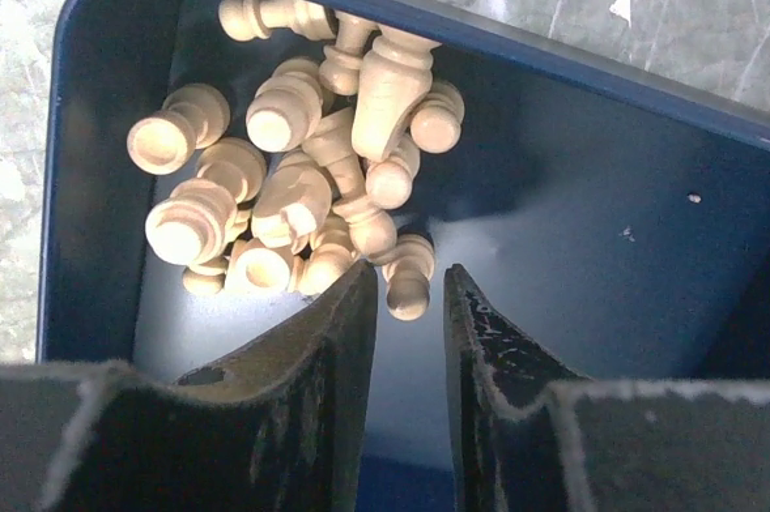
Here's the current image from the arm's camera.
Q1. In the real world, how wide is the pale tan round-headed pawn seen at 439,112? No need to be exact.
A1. 0.01 m

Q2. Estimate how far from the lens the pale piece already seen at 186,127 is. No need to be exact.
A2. 0.13 m

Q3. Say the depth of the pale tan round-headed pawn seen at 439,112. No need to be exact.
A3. 0.13 m

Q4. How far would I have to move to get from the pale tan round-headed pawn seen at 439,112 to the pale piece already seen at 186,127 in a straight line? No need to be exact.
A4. 0.06 m

